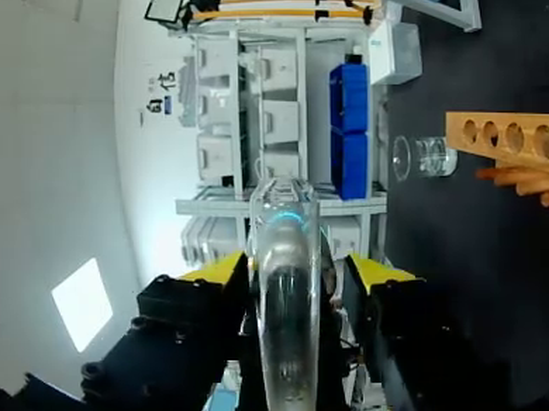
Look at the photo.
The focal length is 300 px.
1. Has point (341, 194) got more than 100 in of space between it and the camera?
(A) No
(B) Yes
(A)
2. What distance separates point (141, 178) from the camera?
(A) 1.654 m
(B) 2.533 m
(B)
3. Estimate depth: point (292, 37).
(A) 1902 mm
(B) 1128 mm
(A)
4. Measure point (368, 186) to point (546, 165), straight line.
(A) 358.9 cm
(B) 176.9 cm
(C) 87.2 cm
(B)
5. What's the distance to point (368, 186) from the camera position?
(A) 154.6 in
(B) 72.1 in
(B)
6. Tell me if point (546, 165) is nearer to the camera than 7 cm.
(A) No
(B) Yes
(A)
